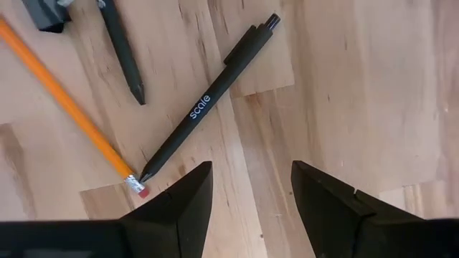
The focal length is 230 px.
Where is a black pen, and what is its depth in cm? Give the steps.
Location: (255, 38)
Edge pixels: (139, 180), (275, 13)
Apparent span = sqrt((275 - 139)**2 + (180 - 13)**2) = 215 px
True span ~ 14.4 cm
Distance from the camera = focal length * true span / apparent span = 230 * 14.4 / 215 = 15.4 cm
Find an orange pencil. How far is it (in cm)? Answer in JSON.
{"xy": [31, 61], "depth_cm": 15.5}
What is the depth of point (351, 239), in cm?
6.2
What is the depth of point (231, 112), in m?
0.16
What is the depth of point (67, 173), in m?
0.17
